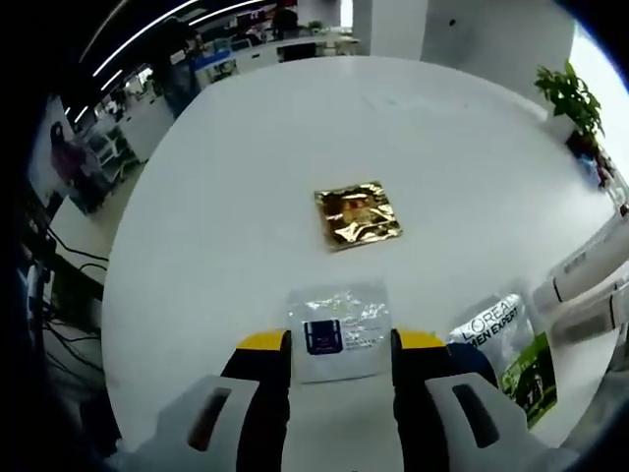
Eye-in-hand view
Operator: Planning a pinch grasp on the gold sachet: how wide is it, in mm?
Robot: The true width of the gold sachet is 63 mm.
Operator: Find the depth of the gold sachet. (Unit: mm)
Robot: The gold sachet sits 175 mm from the camera.
Operator: How far back from the lens is the white table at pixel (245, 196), in mm?
Robot: The white table has a depth from the camera of 192 mm.
